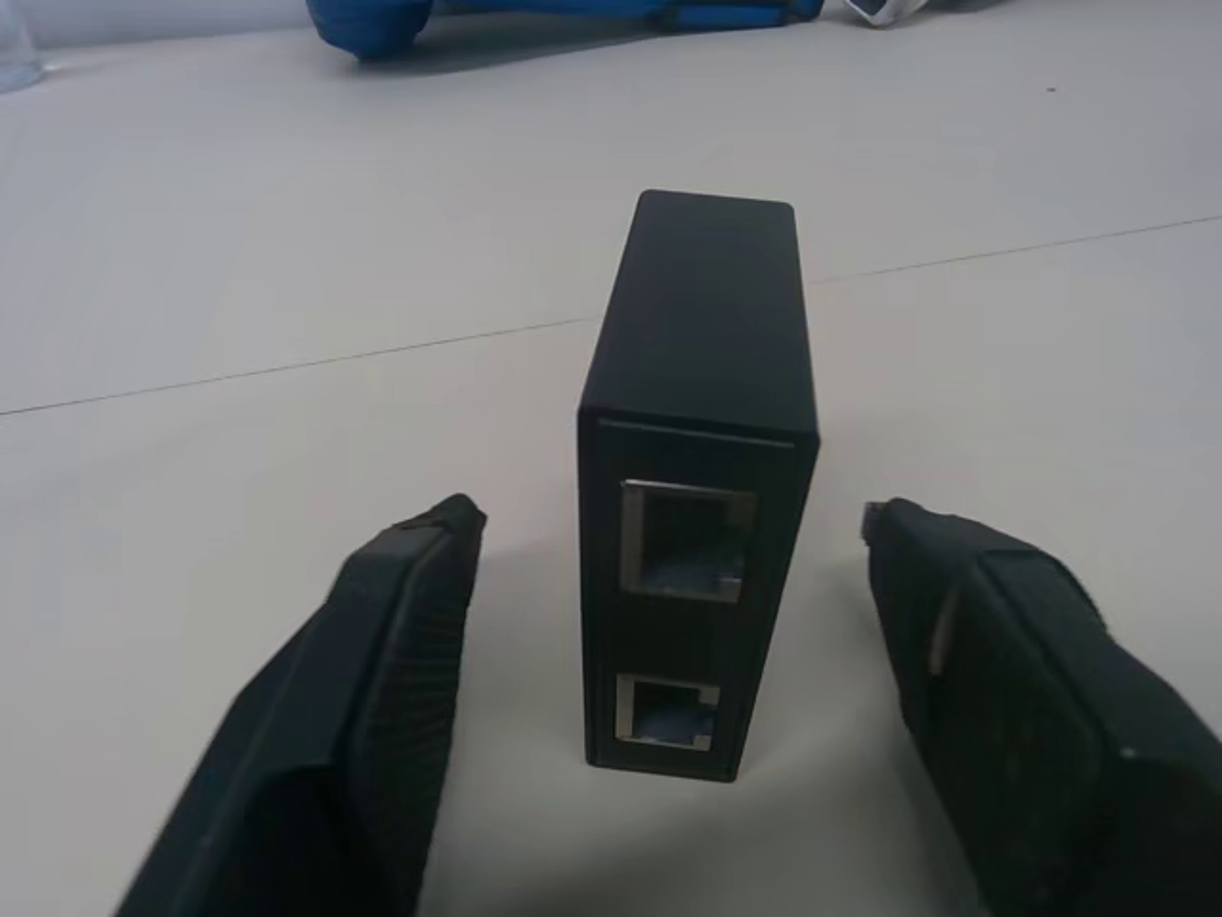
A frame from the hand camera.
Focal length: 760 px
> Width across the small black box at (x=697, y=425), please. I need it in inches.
0.8 in
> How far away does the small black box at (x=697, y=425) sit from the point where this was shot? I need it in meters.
0.069 m
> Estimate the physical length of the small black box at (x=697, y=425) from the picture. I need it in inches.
3.1 in
